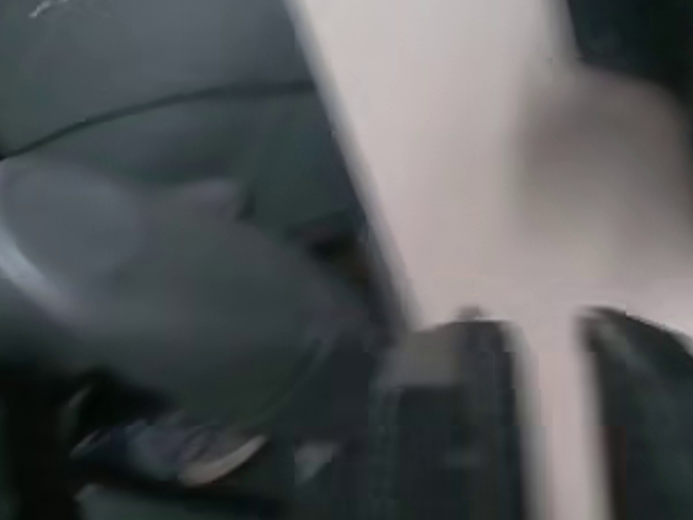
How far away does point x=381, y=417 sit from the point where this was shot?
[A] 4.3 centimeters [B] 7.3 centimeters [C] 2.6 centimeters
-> [B]
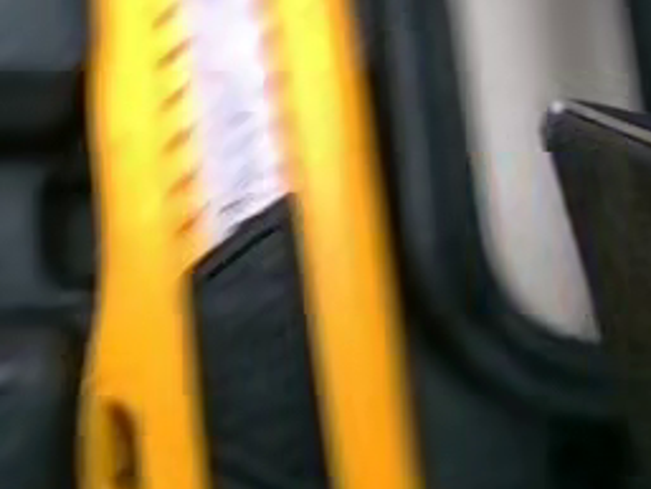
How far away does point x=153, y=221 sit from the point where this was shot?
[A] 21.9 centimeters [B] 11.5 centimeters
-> [B]
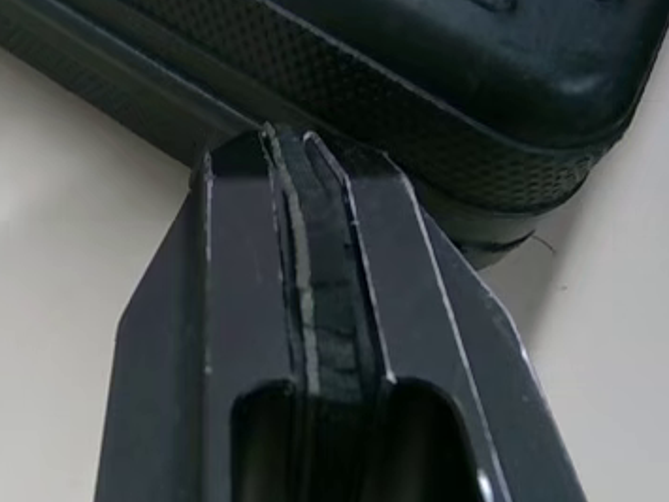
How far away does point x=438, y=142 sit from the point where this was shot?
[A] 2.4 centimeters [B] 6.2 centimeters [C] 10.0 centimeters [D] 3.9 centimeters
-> [C]
